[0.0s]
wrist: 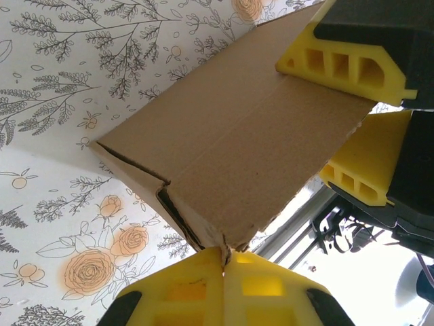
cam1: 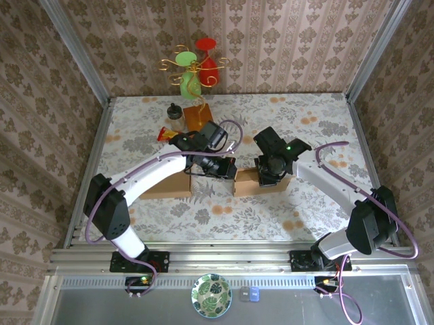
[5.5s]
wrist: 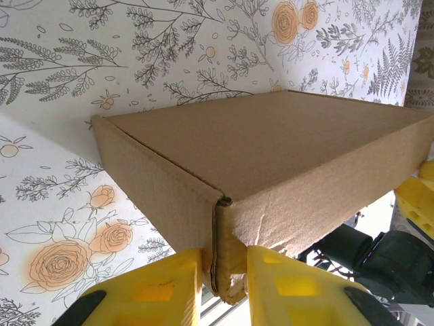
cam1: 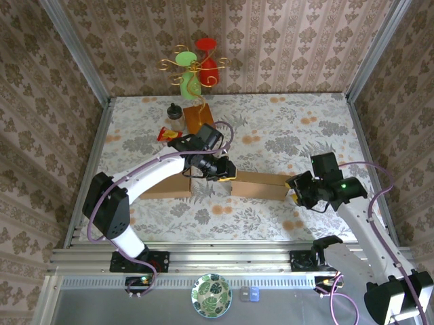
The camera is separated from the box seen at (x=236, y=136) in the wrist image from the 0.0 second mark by 10 cm.
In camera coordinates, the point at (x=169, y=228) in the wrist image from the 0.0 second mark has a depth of 26 cm.
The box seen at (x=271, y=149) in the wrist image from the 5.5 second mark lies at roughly 12 cm from the camera.
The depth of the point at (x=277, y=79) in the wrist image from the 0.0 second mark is 13 cm.
